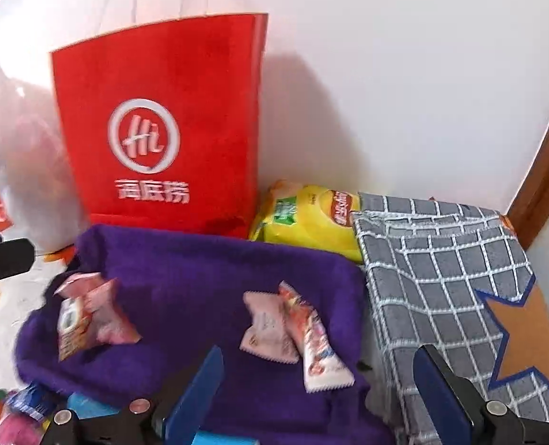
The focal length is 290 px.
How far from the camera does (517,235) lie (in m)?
0.411

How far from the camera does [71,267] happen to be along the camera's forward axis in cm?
29.1

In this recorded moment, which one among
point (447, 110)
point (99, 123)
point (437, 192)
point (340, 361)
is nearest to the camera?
point (340, 361)

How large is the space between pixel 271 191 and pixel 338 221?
0.098m

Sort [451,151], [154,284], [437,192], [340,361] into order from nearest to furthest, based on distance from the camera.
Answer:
1. [340,361]
2. [154,284]
3. [451,151]
4. [437,192]

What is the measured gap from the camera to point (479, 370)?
219 millimetres

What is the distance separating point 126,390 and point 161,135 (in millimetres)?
243

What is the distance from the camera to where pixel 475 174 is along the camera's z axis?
398 millimetres

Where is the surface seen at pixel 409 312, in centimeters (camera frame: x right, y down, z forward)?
(12.8, 8.4, 24.8)

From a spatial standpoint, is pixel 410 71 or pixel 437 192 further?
pixel 437 192

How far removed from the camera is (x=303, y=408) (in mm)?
213

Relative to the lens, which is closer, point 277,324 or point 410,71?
point 277,324

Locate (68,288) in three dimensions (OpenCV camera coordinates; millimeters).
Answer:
(-214, 55, 240)

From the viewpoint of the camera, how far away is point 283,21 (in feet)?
0.982

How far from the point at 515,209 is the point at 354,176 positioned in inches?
12.68

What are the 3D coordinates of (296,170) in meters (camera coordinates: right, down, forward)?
(0.031, -0.077, 0.423)

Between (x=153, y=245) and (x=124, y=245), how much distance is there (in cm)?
4.4

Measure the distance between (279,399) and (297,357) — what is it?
4.3cm

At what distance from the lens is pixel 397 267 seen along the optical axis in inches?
11.45

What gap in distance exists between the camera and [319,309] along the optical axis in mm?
293

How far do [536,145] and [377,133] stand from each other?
11.77 inches

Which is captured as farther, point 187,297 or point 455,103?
point 455,103

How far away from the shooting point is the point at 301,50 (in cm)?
32.2
